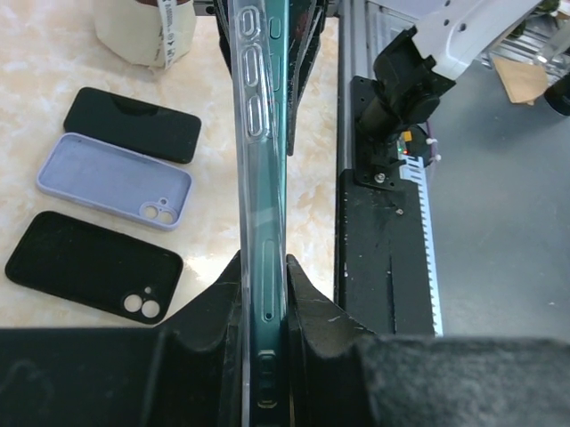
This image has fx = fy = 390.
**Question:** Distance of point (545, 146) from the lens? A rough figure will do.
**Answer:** Depth: 28 inches.

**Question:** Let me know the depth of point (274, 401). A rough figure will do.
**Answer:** The depth is 3 inches.

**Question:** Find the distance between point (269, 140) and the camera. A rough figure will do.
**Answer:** I'd say 4 inches.

